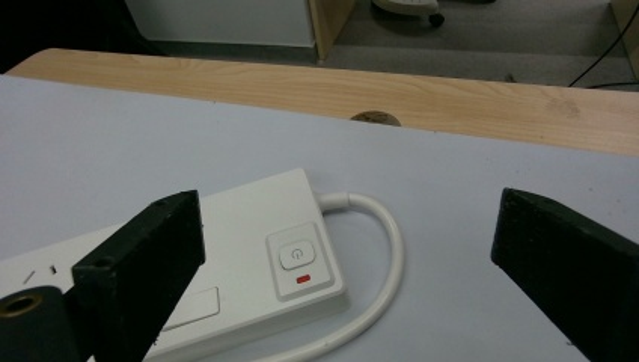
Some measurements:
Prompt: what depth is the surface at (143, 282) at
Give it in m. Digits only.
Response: 0.065

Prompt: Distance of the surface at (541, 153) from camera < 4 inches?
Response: No

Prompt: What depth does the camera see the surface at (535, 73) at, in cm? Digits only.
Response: 122.1

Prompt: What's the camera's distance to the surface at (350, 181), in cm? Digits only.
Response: 22.6

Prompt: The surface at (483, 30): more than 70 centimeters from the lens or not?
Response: Yes

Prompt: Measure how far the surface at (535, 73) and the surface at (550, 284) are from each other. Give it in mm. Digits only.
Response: 1441

